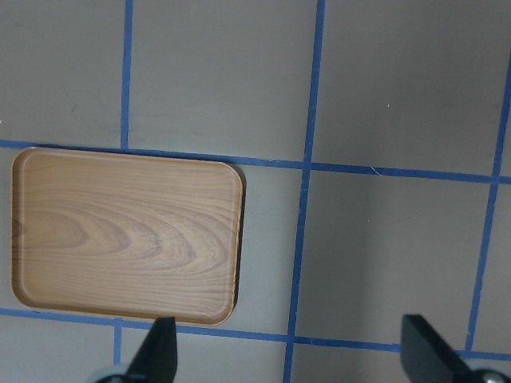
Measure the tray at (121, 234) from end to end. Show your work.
Real size ≈ 31.2 cm
Endpoints: (12, 226), (238, 245)
Apparent size = √((238 - 12)² + (245 - 226)²) = 227 px
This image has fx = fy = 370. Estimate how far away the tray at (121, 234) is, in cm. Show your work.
Depth = focal length · real size / apparent size = 370 · 31.2 / 227 = 50.9 cm
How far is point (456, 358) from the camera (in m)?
0.114
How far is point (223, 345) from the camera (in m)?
0.517
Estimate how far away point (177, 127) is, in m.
0.487
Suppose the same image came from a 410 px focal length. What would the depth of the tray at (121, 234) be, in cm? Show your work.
Depth = focal length · real size / apparent size = 410 · 31.2 / 227 = 56.4 cm
